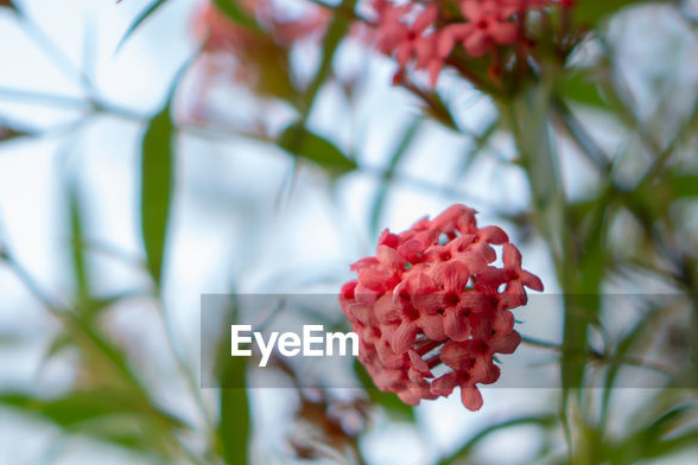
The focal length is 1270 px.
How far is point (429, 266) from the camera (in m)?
0.26
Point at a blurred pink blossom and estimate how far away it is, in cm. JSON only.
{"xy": [462, 10], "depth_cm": 28.7}
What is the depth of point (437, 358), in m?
0.27
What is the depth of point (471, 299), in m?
0.25
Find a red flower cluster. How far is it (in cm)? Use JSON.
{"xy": [438, 307], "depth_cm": 25.5}
